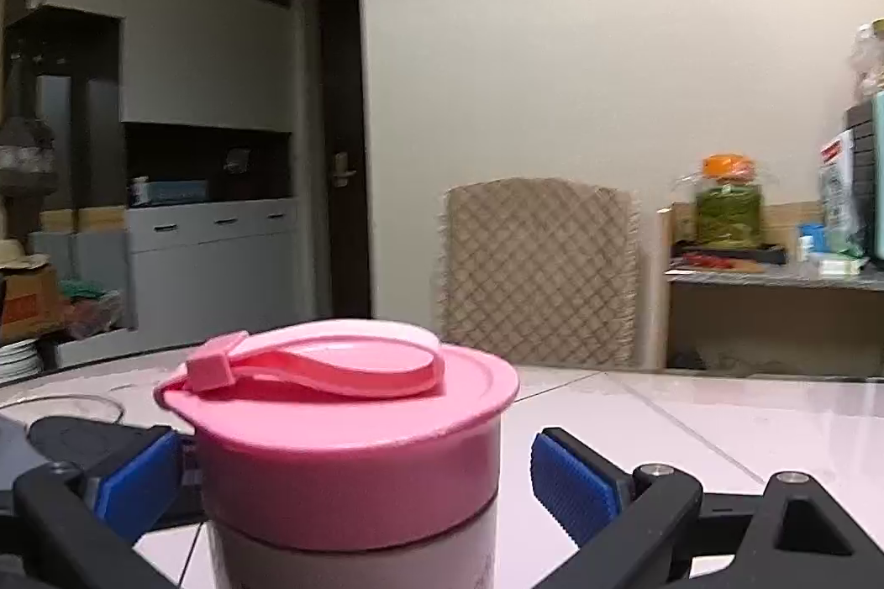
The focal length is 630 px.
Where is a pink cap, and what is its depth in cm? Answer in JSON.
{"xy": [341, 436], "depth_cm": 13.8}
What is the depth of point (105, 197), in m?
2.39
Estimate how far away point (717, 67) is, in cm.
110.3
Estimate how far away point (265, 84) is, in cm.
302.8
